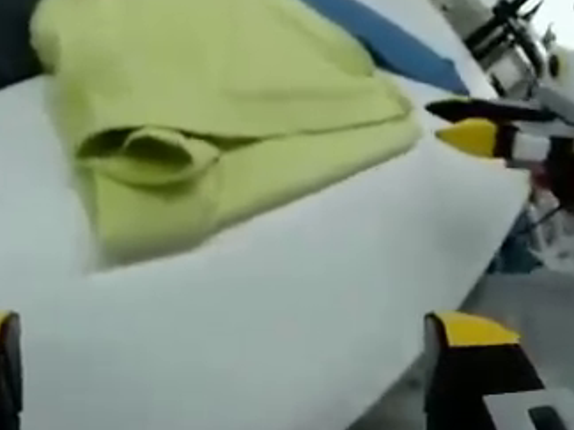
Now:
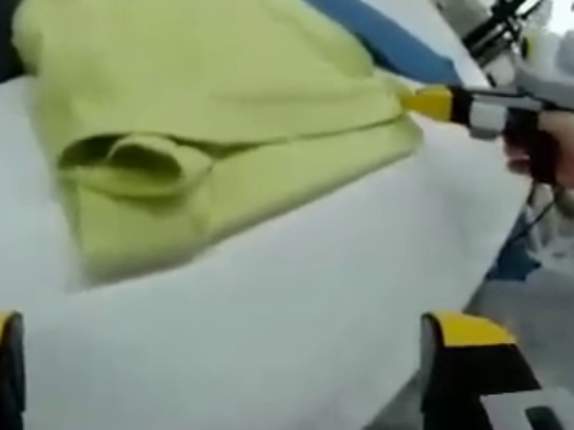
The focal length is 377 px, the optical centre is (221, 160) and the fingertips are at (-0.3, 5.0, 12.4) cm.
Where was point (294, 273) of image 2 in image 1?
[299, 260]
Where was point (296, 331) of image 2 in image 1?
[299, 317]
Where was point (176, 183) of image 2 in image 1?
[186, 171]
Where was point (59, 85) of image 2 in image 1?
[76, 83]
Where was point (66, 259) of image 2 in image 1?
[82, 243]
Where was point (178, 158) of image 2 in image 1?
[188, 149]
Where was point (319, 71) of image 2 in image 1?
[322, 71]
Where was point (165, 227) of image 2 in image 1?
[177, 212]
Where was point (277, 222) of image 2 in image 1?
[282, 211]
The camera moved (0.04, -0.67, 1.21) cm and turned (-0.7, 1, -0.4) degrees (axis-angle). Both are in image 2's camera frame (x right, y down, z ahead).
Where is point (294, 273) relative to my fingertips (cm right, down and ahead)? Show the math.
In image 1: (299, 260)
Lens distortion: small
With the camera's turn undone = (299, 260) rotated by (0.7, -1, 0.4) degrees = (291, 255)
Parallax in y = 255 - 273 = -18 px
Pixels from centre = 255 - 160 = 95 px
Depth = (focal length * move down - pixels from centre * move ahead) / parallax = (377 * (-0.67) - 95 * 1.21) / (-18) = (-252.59 - 114.95) / (-18) = -367.54 / (-18) = 20.4 cm
Right of the camera: about 4.2 cm
Down from the camera: about 6.4 cm
From the fingertips = (right, down, depth) - fingertips = (4.2, 6.4, 20.4) - (-0.3, 5.0, 12.4) = (4.5, 1.4, 8.0) cm
Is that point where the fingertips would close? no
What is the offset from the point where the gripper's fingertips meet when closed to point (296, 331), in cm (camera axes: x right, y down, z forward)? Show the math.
In image 1: (299, 317)
Lens distortion: too large to triangulate
Depth: about 17.7 cm
Right of the camera: about 3.9 cm
Down from the camera: about 8.9 cm
From the fingertips = (right, down, depth) - fingertips = (3.9, 8.9, 17.7) - (-0.3, 5.0, 12.4) = (4.2, 3.9, 5.3) cm
Is that point where the fingertips would close? no
